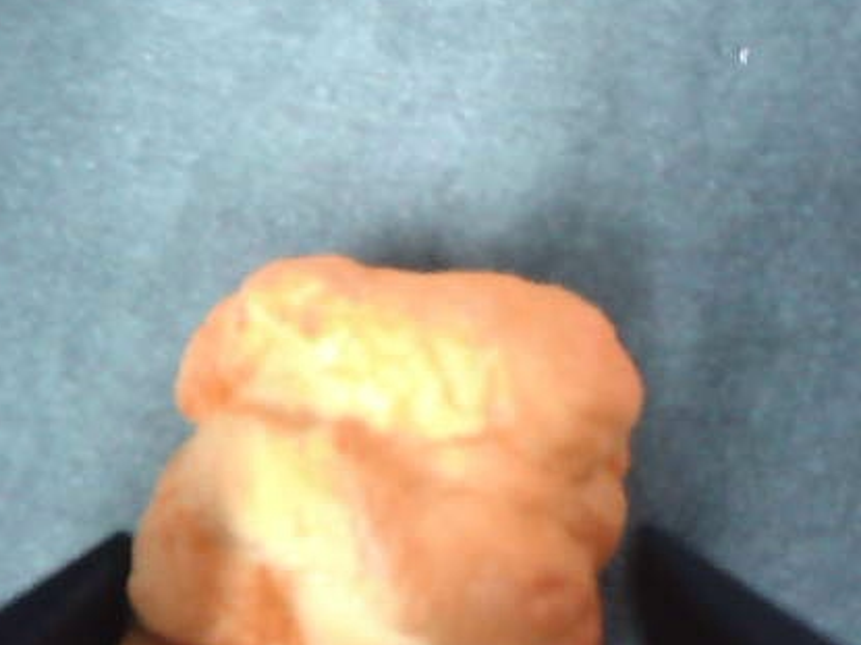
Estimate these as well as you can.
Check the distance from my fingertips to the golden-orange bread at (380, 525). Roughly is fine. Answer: Roughly 3 centimeters.
